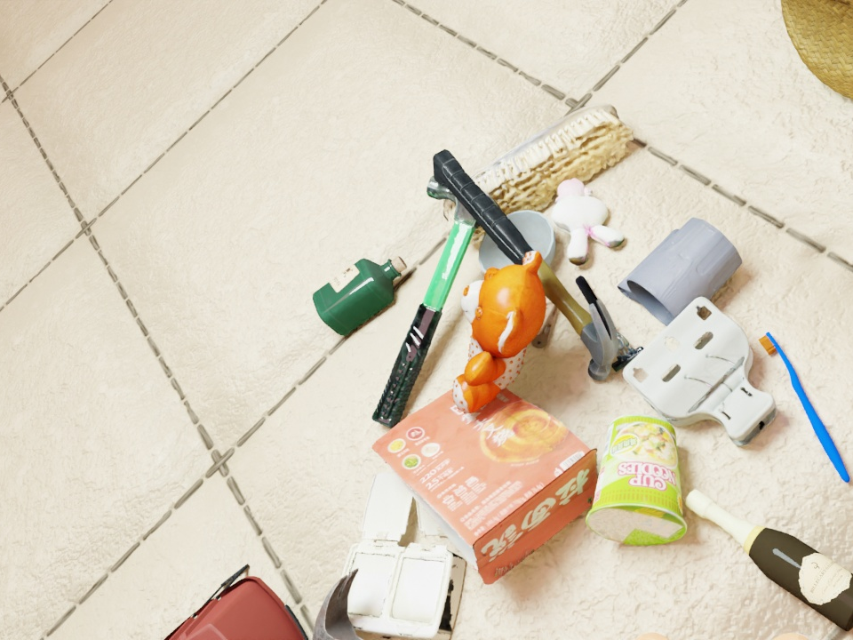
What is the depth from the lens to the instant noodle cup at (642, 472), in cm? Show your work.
Opposite edges: (635, 415), (635, 545)
Real size across the line of sight ~ 13.1 cm
Size in the image = 545 - 415 = 130 px
Focal length ~ 820 px
Distance from the camera = focal length * real size / size in the image = 820 * 13.1 / 130 = 82.6 cm
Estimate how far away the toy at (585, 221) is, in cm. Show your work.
Opposite edges: (575, 178), (607, 247)
Real size across the line of sight ~ 9.7 cm
Size in the image = sqrt((607 - 575)**2 + (247 - 178)**2) = 76 px
Distance from the camera = focal length * real size / size in the image = 820 * 9.7 / 76 = 104.7 cm
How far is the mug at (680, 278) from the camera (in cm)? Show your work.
Opposite edges: (645, 309), (722, 234)
Real size across the line of sight ~ 12.3 cm
Size in the image = sqrt((722 - 645)**2 + (309 - 234)**2) = 107 px
Distance from the camera = focal length * real size / size in the image = 820 * 12.3 / 107 = 94.3 cm
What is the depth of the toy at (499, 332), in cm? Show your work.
Opposite edges: (538, 252), (465, 413)
Real size across the line of sight ~ 19.4 cm
Size in the image = sqrt((538 - 465)**2 + (413 - 252)**2) = 177 px
Distance from the camera = focal length * real size / size in the image = 820 * 19.4 / 177 = 89.9 cm
